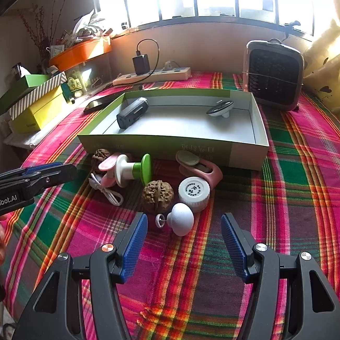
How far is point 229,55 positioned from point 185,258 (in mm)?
585

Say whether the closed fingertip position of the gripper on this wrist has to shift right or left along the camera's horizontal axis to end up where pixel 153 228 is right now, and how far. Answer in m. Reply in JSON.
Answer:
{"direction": "left", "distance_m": 0.026}

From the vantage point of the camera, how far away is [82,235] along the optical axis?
0.14 meters

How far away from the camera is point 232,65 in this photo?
17.40 inches

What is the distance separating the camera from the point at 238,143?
138 millimetres

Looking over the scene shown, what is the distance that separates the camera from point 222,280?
9.3cm

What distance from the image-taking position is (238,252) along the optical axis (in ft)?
0.23

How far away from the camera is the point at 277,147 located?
178 mm

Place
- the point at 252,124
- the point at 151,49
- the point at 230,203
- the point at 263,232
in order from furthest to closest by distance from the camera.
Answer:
the point at 151,49 > the point at 252,124 > the point at 230,203 > the point at 263,232

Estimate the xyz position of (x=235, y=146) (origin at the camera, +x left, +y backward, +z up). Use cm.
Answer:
(-6.2, -14.1, 2.3)

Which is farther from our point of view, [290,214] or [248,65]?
[248,65]

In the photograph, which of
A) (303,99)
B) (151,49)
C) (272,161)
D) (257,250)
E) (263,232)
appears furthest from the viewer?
(151,49)

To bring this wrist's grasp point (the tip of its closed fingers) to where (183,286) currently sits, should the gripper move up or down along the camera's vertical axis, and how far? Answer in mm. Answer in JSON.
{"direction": "down", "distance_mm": 45}

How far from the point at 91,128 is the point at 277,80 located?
1.051 feet

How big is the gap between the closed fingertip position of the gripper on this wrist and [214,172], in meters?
0.05

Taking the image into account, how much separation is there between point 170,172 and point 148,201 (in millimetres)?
52

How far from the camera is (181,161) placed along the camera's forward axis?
152mm

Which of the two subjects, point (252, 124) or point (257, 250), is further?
point (252, 124)

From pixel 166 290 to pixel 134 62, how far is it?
0.55 meters

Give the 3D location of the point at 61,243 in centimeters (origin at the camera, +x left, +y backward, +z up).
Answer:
(11.7, -13.0, -7.6)

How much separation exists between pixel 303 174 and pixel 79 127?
0.40 meters

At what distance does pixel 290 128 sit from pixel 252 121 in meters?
0.07

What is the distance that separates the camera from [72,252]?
122mm

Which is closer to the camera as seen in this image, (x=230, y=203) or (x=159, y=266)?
(x=159, y=266)

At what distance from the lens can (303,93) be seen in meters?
0.33

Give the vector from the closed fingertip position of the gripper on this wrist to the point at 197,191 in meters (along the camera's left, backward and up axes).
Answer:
(-0.011, -0.003, 0.024)

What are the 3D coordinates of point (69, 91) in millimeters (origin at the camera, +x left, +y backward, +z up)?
(442, -537, 341)
